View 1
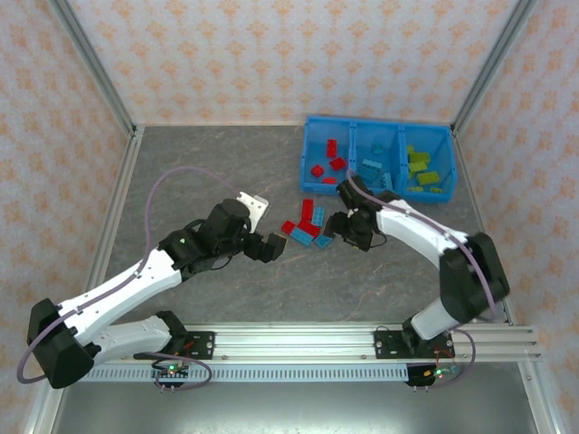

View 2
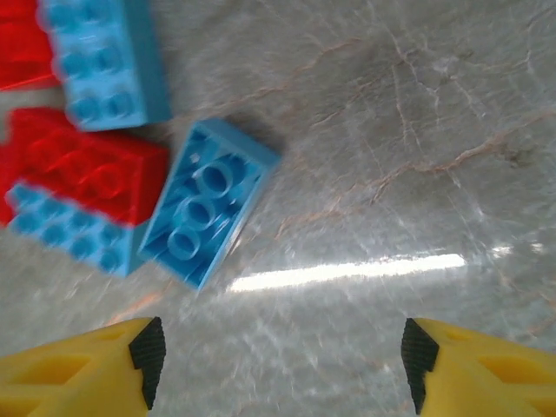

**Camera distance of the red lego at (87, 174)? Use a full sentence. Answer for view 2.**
By my estimate, the red lego at (87, 174) is 5.6 inches from the camera.

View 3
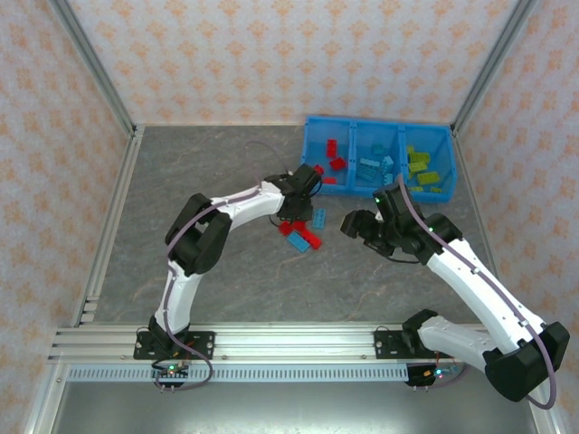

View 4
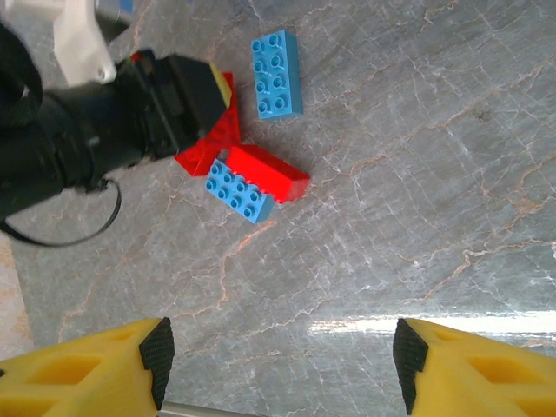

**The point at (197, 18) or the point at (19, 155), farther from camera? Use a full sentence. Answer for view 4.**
Comparing how far the point at (197, 18) and the point at (19, 155) are from the camera, the farther is the point at (197, 18).

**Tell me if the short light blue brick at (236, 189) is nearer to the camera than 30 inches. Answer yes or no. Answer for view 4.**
yes

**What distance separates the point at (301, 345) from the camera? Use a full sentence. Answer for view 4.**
The distance between the lens and the point at (301, 345) is 12.1 inches.

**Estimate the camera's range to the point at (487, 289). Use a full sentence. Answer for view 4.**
The camera sees the point at (487, 289) at a depth of 8.8 inches.

